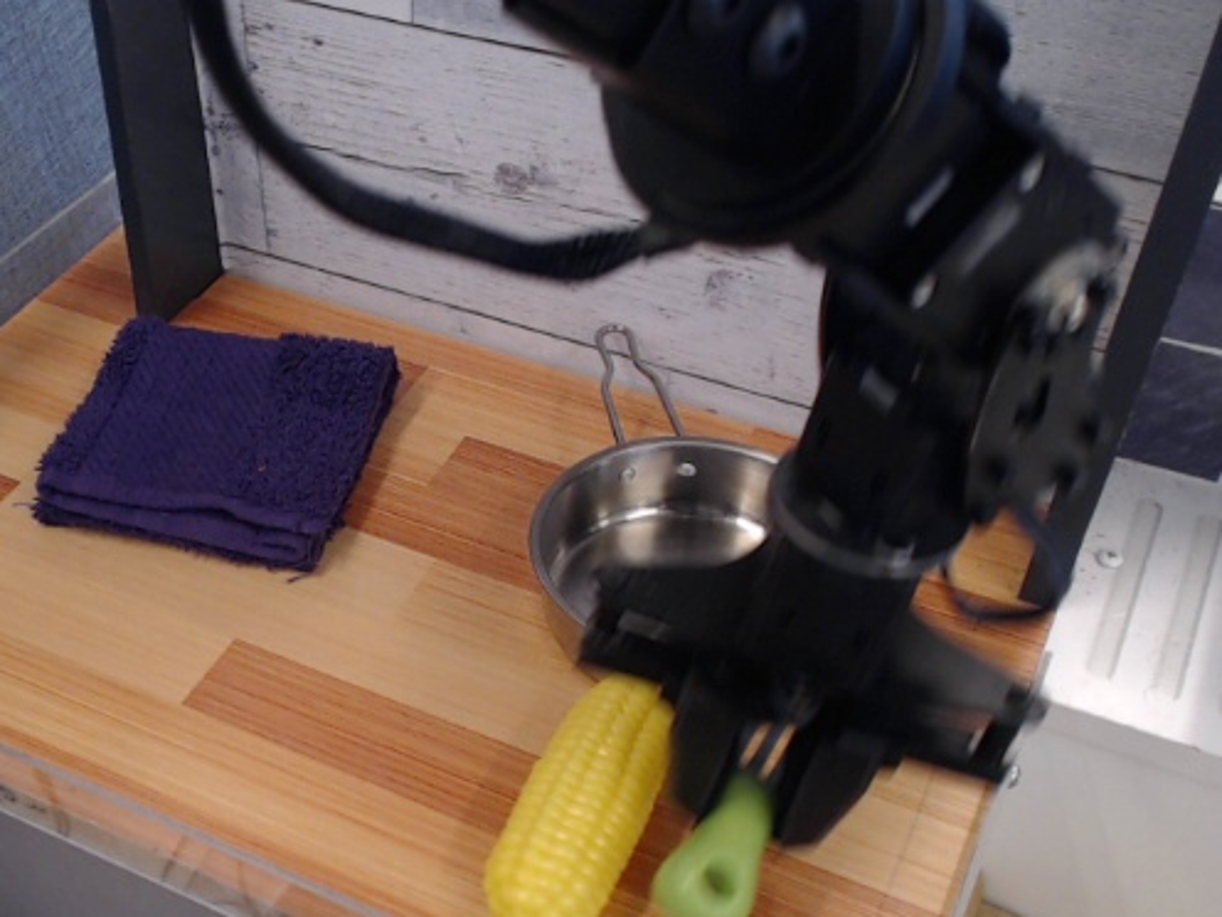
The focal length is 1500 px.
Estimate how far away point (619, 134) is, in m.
0.20
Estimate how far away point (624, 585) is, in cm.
34.9
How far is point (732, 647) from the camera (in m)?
0.34
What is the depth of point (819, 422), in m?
0.30
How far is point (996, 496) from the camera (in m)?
0.29
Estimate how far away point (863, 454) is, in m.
0.29
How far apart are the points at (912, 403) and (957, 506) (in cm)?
2.4
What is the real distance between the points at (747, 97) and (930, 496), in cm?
12.8
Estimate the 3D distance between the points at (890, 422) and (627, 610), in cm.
8.5
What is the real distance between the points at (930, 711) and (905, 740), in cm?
1.0
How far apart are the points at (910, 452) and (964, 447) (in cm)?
1.1
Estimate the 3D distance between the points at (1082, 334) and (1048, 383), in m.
0.01
